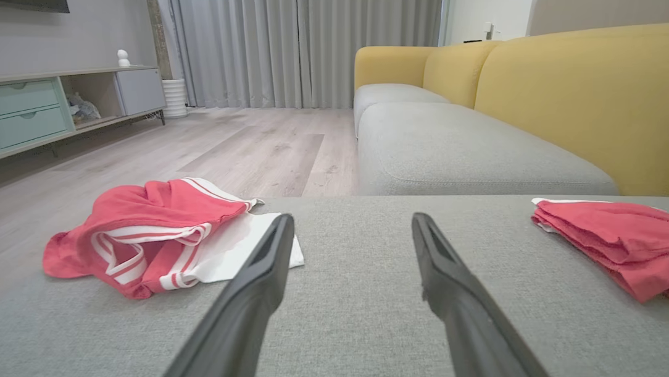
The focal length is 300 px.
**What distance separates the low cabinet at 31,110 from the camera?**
Approx. 159.7 cm.

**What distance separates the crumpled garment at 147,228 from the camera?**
Approx. 27.5 cm.

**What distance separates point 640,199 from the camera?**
Approx. 44.6 cm.

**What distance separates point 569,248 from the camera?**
Approx. 30.2 cm.

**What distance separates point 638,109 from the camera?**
Approx. 63.6 cm.

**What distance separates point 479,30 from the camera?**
Approx. 224.9 cm.

